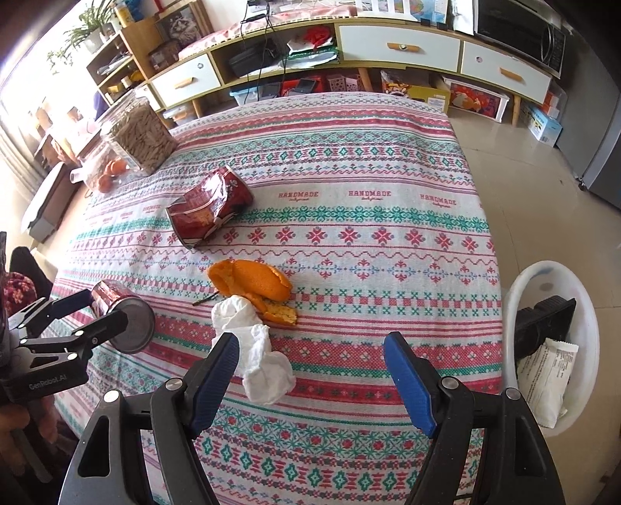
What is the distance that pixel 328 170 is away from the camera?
235 millimetres

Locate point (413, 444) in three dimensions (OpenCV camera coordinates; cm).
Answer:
(7.0, 11.8, 12.3)

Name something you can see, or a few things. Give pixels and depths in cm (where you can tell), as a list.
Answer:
- white plastic bin (582,310)
- crushed red can (209,209): 20.6 cm
- crumpled white tissue (260,361): 13.0 cm

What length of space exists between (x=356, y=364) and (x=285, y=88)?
105.7 centimetres

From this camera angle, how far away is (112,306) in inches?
5.49

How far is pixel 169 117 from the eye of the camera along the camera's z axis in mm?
949

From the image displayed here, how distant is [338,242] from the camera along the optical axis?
19.8 centimetres

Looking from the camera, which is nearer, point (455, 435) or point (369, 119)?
point (455, 435)

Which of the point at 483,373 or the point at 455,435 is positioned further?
the point at 483,373

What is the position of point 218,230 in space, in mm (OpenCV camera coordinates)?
(-96, -44, 228)

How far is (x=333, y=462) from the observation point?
0.413 feet

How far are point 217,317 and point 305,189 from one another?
14.7 centimetres

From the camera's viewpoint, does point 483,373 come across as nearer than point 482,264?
Yes

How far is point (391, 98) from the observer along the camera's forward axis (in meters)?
0.28

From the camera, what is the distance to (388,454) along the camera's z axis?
0.12m

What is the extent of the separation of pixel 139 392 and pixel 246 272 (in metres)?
0.17

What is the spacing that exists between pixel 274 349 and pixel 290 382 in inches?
1.43

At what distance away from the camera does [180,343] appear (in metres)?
0.18
